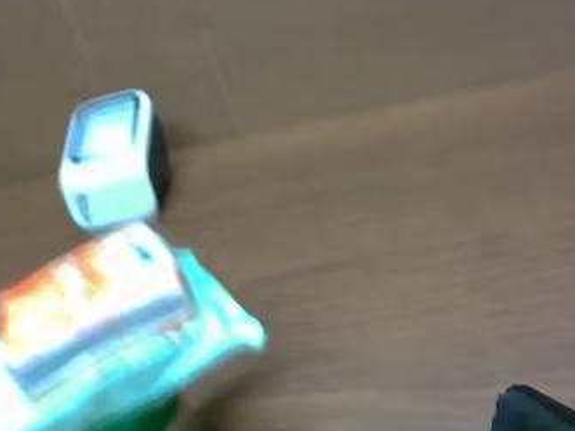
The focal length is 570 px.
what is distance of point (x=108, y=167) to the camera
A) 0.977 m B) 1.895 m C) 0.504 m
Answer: C
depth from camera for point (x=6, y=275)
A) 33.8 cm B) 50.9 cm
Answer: B
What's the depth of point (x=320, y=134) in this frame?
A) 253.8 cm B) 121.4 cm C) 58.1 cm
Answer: C
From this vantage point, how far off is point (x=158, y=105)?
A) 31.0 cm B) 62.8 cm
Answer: B
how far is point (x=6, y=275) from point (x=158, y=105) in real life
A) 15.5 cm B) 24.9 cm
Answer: B
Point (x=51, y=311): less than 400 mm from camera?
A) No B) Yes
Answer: B
